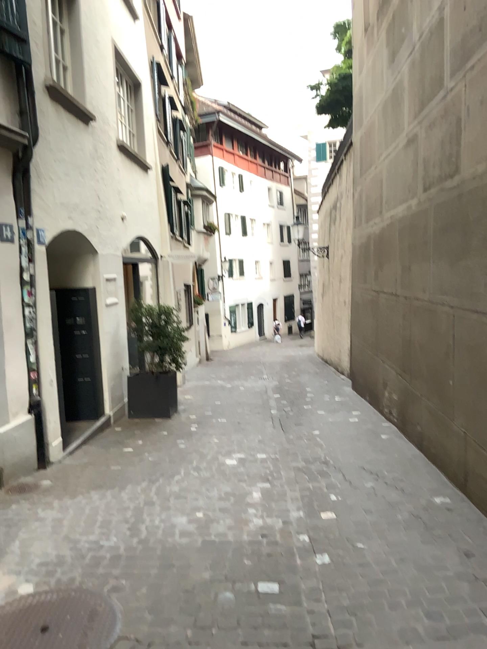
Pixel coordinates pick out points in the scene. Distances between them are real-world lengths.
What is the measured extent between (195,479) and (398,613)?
7.70 ft

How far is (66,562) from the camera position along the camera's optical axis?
10.4 ft

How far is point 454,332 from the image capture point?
415 cm

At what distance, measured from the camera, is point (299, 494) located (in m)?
4.22

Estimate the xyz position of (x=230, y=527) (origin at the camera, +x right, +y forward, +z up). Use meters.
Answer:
(-0.09, 3.63, -1.38)

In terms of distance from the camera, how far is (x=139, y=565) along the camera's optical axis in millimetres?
3125

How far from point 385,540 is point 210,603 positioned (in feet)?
3.99

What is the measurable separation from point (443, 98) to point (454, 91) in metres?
0.21

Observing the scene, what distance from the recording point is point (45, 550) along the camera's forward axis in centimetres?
334

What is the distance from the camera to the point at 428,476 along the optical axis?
4.42 m

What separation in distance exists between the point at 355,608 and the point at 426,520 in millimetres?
1181

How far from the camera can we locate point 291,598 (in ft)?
9.04

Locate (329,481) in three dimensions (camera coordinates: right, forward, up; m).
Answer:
(0.70, 4.47, -1.32)

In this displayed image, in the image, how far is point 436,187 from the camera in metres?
4.41

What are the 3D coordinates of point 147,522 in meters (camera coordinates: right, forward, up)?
(-0.67, 3.74, -1.38)

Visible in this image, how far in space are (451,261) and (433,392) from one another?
1181mm

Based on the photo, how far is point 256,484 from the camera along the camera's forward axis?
4.47 meters
